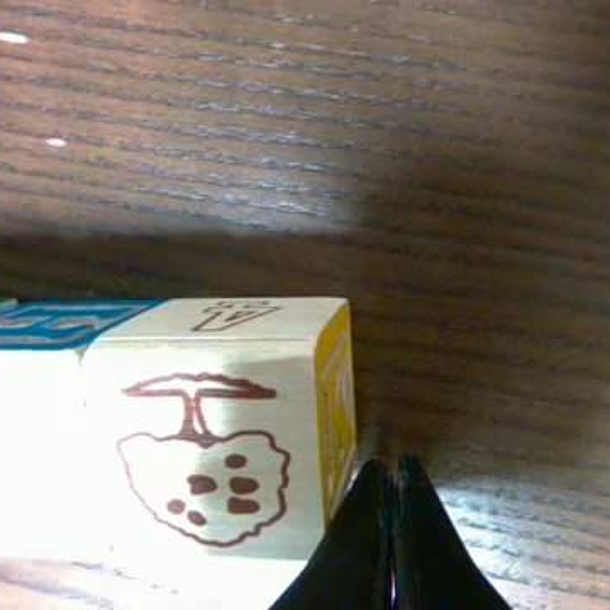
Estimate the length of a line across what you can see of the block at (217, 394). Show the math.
True span ≈ 3.8 cm
Edges: (213, 300), (226, 556)
Span in the image = √((226 − 213)² + (556 − 300)²) = 256 px
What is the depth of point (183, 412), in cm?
7.1
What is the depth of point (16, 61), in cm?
9.0
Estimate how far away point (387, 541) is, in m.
0.075
